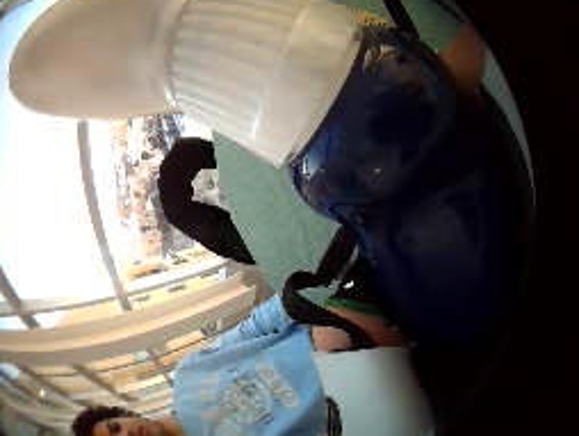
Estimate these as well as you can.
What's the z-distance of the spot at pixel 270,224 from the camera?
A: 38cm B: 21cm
A: 38cm
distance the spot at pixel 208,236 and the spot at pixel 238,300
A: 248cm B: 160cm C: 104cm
C: 104cm
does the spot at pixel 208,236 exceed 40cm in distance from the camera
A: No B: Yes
B: Yes
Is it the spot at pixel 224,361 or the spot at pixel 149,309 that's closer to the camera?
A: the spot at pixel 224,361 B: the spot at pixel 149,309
A: the spot at pixel 224,361
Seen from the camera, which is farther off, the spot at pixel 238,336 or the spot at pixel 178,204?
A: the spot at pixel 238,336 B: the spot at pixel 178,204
B: the spot at pixel 178,204
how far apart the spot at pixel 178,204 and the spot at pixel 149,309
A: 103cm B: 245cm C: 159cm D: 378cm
A: 103cm
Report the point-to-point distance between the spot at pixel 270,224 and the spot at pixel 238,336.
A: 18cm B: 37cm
B: 37cm
